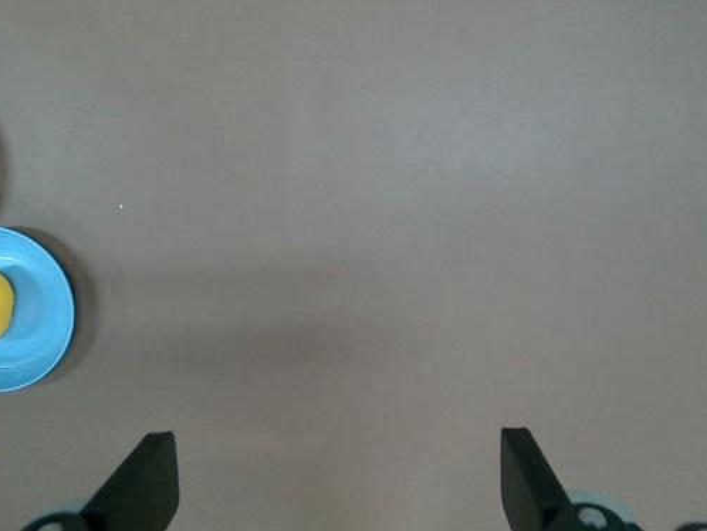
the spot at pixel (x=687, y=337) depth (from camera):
64.7 centimetres.
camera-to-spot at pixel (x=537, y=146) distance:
62.3 centimetres.
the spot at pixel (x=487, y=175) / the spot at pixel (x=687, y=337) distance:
31.3 centimetres.
